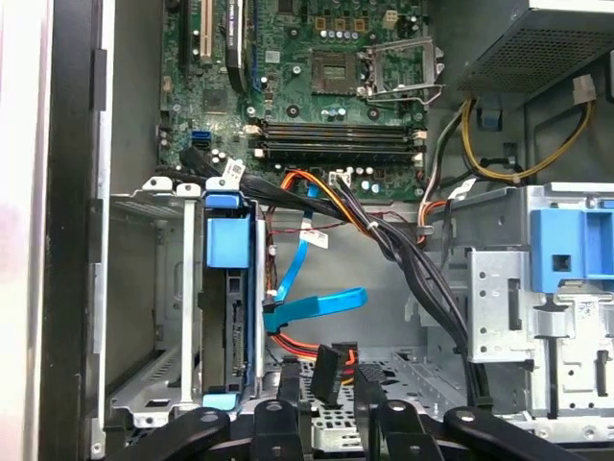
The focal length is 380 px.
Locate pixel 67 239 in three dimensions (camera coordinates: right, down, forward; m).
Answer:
(-0.114, 0.002, 0.181)

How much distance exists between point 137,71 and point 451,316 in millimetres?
283

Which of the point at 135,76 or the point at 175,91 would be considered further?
the point at 175,91

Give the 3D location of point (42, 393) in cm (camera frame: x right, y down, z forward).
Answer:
(-12.3, 7.4, 17.6)

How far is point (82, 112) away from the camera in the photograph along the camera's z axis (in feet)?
0.60

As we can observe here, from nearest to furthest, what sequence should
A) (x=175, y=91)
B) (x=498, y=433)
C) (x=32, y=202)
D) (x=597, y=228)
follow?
(x=498, y=433) → (x=32, y=202) → (x=597, y=228) → (x=175, y=91)

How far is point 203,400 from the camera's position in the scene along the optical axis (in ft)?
0.64

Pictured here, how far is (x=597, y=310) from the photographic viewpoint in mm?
211

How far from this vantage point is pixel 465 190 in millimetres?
279

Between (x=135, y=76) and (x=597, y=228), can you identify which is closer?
(x=597, y=228)

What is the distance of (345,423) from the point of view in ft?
0.68

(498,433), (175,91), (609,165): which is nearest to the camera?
(498,433)

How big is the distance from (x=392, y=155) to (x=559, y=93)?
0.508 ft

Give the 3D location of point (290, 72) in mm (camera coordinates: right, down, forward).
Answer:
(-13, -151, 352)

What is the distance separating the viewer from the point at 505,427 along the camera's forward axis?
0.10 meters

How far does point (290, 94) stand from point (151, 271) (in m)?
0.20

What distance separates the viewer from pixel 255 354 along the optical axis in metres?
0.21

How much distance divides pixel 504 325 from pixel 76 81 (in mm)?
254

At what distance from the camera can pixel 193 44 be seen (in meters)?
0.34

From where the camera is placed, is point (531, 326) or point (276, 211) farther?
point (276, 211)

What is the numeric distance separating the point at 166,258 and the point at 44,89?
19.1 cm

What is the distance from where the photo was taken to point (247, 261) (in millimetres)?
203

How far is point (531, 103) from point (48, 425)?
0.45m
